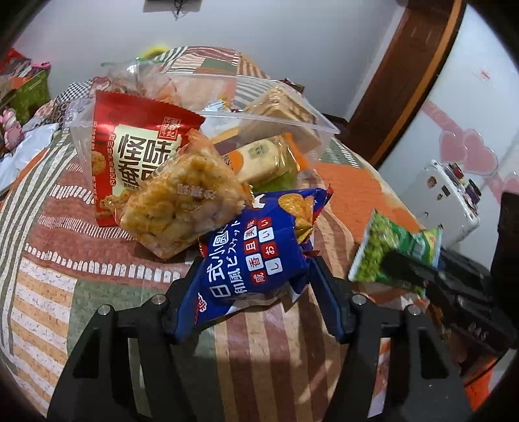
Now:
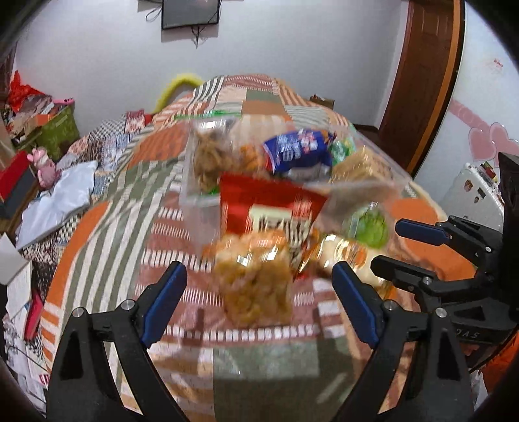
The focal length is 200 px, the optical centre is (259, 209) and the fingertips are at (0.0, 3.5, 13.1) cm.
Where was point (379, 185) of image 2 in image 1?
[287, 123]
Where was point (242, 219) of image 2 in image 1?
[106, 139]
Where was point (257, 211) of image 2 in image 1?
[122, 131]
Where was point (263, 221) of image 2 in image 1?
[124, 141]
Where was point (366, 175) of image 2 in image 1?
[271, 110]
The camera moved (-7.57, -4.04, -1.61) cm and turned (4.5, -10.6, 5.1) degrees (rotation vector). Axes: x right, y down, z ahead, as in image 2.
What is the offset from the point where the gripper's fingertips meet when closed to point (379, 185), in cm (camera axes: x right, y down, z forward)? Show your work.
Same point in image 1: (287, 123)
Lens distortion: too large to triangulate
Depth by eye ≈ 18.0 cm
Right of the camera ≈ 12.5 cm
Down from the camera ≈ -2.5 cm
Offset = (right, down, depth) - fingertips = (12.5, -2.5, 18.0) - (0.0, 3.5, 13.1) = (12.5, -6.0, 4.9) cm
Between the fingers? no
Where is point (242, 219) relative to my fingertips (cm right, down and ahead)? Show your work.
Same point in image 1: (106, 139)
Lens distortion: too large to triangulate
Depth by eye ≈ 13.9 cm
Right of the camera = (x - centre x) · depth / focal length = (242 - 259) · 13.9 / 200 = -1.2 cm
Down from the camera = (y - centre y) · depth / focal length = (219 - 209) · 13.9 / 200 = 0.7 cm
Offset = (right, down, depth) - fingertips = (-1.2, 0.7, 13.9) - (0.0, 3.5, 13.1) = (-1.2, -2.8, 0.8) cm
Between the fingers? no
